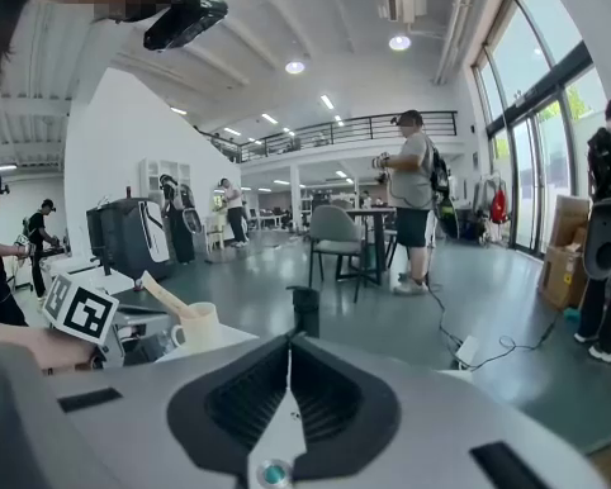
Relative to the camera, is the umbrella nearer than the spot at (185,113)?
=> Not in frame
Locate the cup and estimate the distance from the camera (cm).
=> (199,326), 36cm
